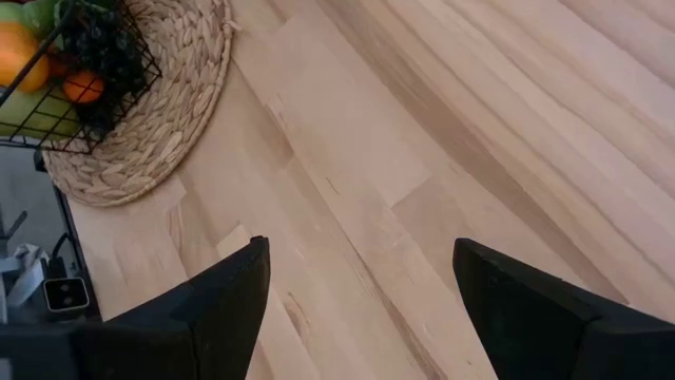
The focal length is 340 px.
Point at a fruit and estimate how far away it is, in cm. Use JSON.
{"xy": [82, 84], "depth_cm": 39.9}
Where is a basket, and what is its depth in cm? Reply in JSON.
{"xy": [95, 46], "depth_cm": 36.3}
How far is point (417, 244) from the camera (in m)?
0.289
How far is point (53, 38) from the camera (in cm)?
32.5
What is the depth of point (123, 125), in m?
0.456
